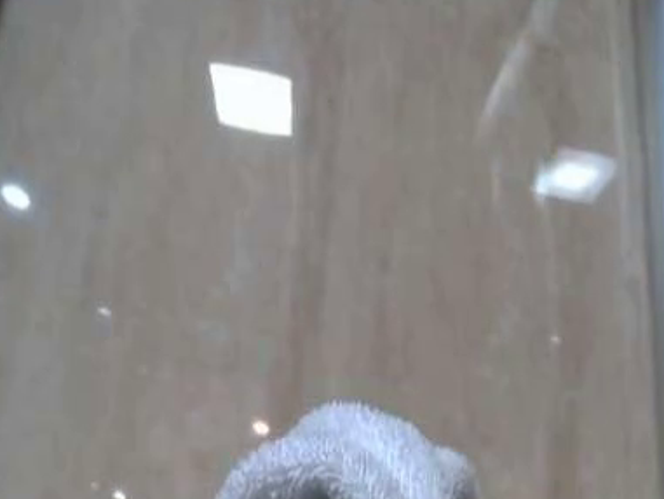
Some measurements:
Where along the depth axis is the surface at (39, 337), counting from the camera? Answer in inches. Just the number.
15.2
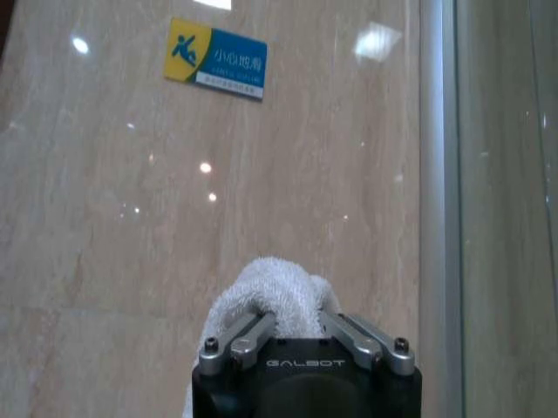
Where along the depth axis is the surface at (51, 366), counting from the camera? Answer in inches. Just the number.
10.9
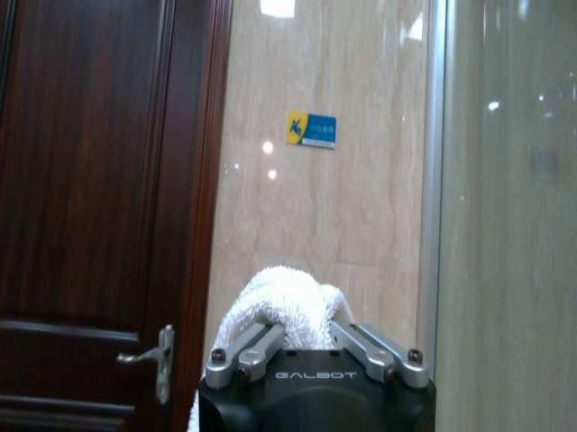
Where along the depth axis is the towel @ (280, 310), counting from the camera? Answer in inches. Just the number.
6.5
